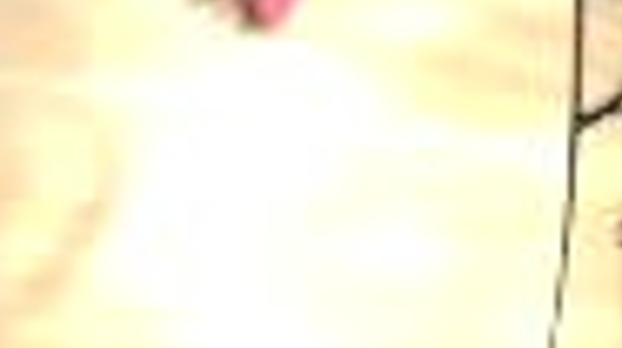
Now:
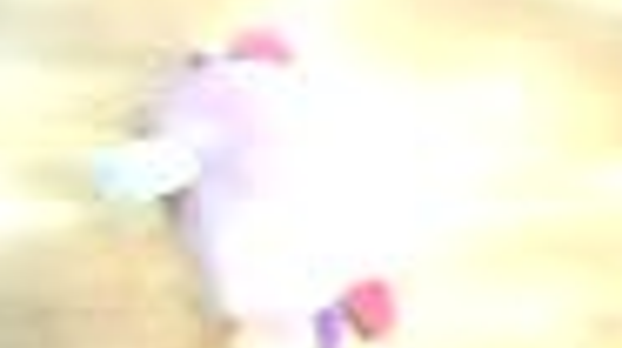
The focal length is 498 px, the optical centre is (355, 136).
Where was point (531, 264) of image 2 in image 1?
[467, 11]
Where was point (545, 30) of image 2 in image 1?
out of view
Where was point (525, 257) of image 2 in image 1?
[463, 5]
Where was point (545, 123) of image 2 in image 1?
out of view
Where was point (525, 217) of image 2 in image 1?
out of view
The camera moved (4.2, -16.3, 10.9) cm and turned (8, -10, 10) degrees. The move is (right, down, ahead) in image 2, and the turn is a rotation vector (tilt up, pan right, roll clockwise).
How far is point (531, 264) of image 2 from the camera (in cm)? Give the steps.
Match in image 1: (467, 11)
Lens distortion: too large to triangulate
Estimated depth ≈ 32.3 cm
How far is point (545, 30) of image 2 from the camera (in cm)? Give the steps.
Match in image 1: out of view, so can't triangulate
Estimated depth ≈ 37.1 cm
